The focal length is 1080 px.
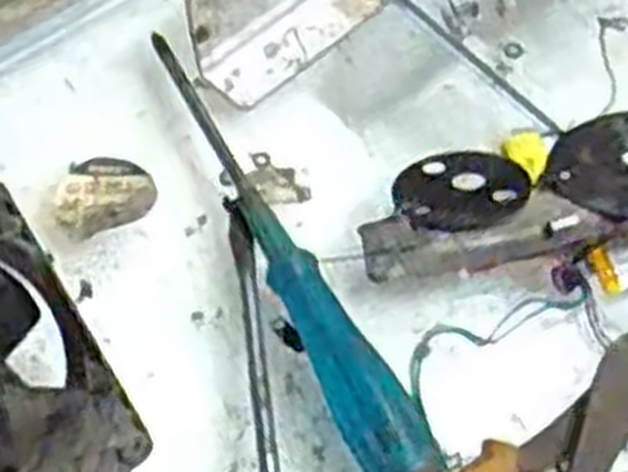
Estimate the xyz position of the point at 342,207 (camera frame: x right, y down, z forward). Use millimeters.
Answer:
(12, -12, 464)

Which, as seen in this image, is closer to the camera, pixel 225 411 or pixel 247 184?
pixel 225 411

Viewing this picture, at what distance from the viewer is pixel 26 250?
34.7 cm

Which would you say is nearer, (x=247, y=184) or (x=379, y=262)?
(x=379, y=262)

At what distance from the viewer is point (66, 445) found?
0.374 meters

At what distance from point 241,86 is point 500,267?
0.148 metres

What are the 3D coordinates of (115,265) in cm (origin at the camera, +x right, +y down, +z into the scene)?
(-8.3, 1.2, 45.1)

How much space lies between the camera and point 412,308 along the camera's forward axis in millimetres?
435

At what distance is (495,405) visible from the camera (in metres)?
0.413

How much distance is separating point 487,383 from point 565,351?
3.3 cm

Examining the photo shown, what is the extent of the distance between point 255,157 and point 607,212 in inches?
5.99

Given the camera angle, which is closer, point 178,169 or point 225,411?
point 225,411

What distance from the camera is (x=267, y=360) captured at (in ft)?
1.396

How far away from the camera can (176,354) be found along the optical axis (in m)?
0.430

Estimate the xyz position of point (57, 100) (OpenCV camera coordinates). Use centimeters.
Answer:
(-12.1, -6.4, 50.4)

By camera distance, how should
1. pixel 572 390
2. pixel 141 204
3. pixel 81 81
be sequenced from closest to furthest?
pixel 572 390
pixel 141 204
pixel 81 81

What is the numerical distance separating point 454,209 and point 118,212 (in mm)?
142

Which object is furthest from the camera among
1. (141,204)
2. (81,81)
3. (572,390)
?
(81,81)

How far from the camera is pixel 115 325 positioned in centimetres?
43.7

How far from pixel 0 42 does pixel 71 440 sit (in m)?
0.231

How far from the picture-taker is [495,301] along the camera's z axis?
17.03 inches

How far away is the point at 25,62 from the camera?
1.690 ft

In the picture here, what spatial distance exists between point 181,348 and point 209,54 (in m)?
0.145
